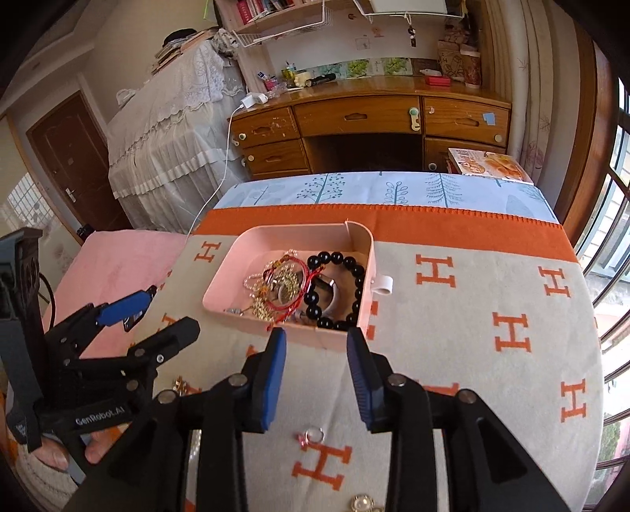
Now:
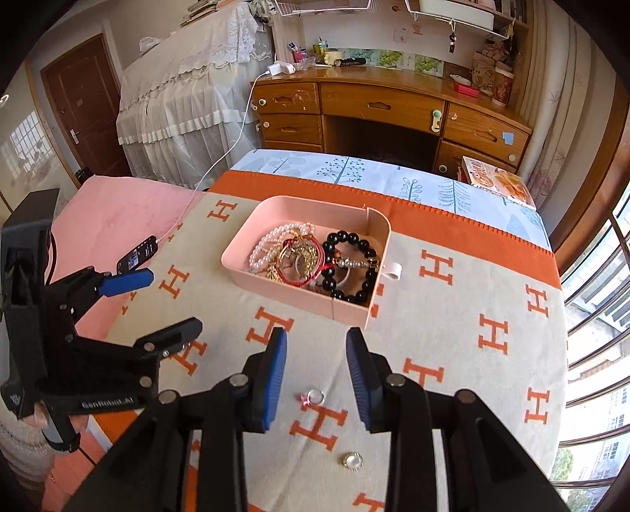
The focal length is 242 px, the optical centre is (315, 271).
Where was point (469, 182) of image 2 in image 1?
[459, 173]
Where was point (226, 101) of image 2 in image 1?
[208, 142]
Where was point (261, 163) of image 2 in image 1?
[242, 197]
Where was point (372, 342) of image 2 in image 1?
hidden
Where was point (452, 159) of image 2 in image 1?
[439, 154]
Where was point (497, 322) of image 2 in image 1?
[514, 317]
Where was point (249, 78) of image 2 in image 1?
[225, 114]
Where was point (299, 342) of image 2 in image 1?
[293, 377]
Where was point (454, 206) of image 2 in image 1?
[444, 200]
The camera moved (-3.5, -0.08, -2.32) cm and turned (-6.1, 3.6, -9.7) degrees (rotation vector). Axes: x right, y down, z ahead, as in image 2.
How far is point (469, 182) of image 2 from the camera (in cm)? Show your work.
In image 1: (459, 173)
Lens distortion: too large to triangulate
Depth ≈ 54.7 cm
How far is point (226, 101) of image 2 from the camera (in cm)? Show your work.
In image 1: (208, 142)
Lens distortion: too large to triangulate
Depth ≈ 88.8 cm
